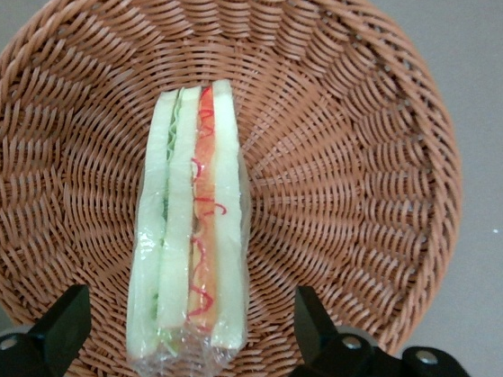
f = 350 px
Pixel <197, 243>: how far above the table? 4.3 in
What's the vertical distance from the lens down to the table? 9.9 in
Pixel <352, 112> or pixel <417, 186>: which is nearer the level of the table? pixel <352, 112>
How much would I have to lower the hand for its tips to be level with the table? 4.1 in
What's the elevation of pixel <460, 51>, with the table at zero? 0.0 in
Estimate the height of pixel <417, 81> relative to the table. 2.1 in
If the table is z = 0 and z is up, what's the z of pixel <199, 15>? 1.1 in
